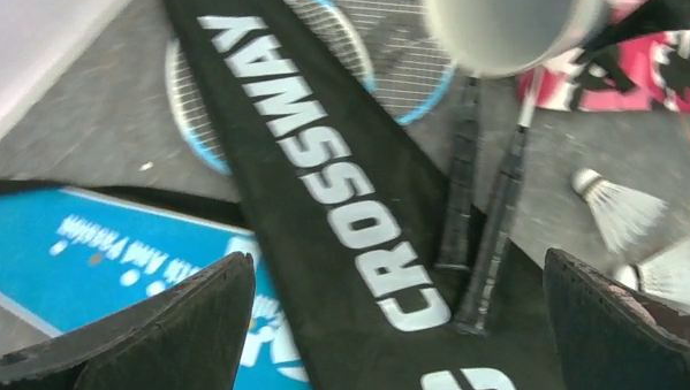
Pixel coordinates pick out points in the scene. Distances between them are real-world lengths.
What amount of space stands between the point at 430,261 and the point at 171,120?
0.307 meters

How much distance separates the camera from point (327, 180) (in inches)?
18.09

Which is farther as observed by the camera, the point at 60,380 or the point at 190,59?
the point at 190,59

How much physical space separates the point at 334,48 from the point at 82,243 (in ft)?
0.997

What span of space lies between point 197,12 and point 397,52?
20.7 centimetres

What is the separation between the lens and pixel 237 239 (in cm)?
45.9

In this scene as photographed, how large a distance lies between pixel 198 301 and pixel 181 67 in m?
0.457

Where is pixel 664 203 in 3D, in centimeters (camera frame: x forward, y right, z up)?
(45.7, 31.5, -0.8)

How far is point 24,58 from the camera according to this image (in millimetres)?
562

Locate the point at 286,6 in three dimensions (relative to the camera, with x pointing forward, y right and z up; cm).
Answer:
(52.6, -5.9, 19.6)

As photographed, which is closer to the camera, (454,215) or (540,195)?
(454,215)

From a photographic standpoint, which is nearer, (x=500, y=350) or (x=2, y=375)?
(x=2, y=375)

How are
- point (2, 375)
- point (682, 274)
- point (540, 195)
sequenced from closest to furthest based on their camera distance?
point (2, 375), point (682, 274), point (540, 195)

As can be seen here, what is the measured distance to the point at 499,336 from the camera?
0.409 metres

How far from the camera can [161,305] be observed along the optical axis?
0.341 ft

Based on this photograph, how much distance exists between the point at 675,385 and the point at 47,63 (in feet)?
2.131

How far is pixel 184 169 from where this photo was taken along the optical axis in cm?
52.0

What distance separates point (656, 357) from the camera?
0.076 metres

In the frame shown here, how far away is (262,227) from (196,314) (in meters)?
0.344

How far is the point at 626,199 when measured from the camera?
0.460 meters

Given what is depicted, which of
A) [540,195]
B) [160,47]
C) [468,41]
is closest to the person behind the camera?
[468,41]

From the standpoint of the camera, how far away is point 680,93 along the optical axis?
477mm

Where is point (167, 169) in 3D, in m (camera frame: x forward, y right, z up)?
(0.522, -0.175, 0.025)
